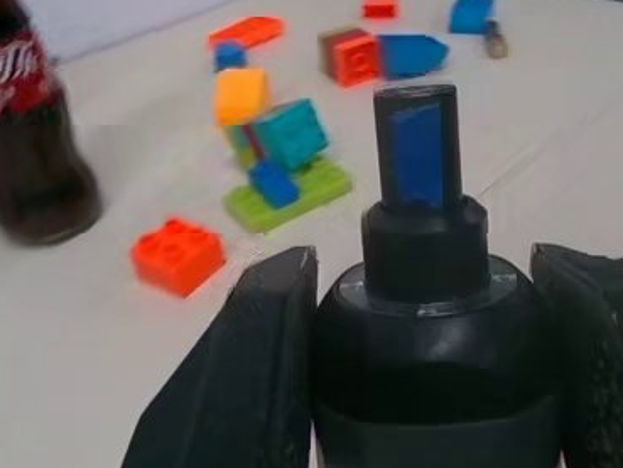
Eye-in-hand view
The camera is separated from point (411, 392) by 8cm.
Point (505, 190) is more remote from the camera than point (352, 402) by 28cm.
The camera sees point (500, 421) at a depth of 8cm.
